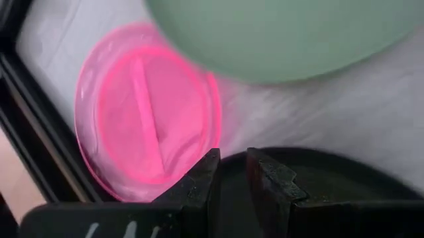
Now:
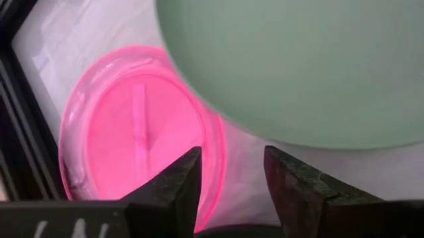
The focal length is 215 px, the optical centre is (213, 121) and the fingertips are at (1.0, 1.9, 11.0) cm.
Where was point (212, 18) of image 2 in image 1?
out of view
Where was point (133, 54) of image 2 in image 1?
[126, 34]
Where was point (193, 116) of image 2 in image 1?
[190, 82]
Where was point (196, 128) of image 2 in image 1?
[194, 94]
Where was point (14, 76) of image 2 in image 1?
[23, 77]
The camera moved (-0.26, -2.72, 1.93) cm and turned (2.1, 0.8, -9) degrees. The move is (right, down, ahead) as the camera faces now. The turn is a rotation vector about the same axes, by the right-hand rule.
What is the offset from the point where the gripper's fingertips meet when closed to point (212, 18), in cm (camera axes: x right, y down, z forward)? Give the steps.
Match in image 1: out of view, so can't triangulate
Depth ≈ 15.0 cm
Right of the camera = (x - centre x) · depth / focal length = (212 - 213) · 15.0 / 215 = -0.1 cm
Down from the camera = (y - centre y) · depth / focal length = (18 - 121) · 15.0 / 215 = -7.2 cm
Offset = (right, down, depth) - fingertips = (-0.1, -7.2, 15.0) - (1.0, 1.9, 11.0) = (-1.1, -9.1, 4.0) cm
If I closed now, would that point be between the fingertips? no
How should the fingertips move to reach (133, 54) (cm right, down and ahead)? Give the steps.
Match in image 1: (126, 34)
Lens distortion: small
Corrected for the turn = (126, 34) rotated by (-2.1, -0.8, 9) degrees = (138, 30)
Parallax in y = 30 - 54 = -24 px
Pixels from centre = 30 - 121 = -91 px
Depth = (focal length · move down - pixels from centre · move ahead) / parallax = (215 · (-2.72) - (-91) · 1.93) / (-24) = (-584.8 - (-175.63)) / (-24) = -409.17 / (-24) = 17.0 cm
Right of the camera = (x - centre x) · depth / focal length = (133 - 213) · 17.0 / 215 = -6.3 cm
Down from the camera = (y - centre y) · depth / focal length = (54 - 121) · 17.0 / 215 = -5.3 cm
Offset = (right, down, depth) - fingertips = (-6.3, -5.3, 17.0) - (1.0, 1.9, 11.0) = (-7.3, -7.2, 6.0) cm
If I closed now, would that point be between the fingertips? no
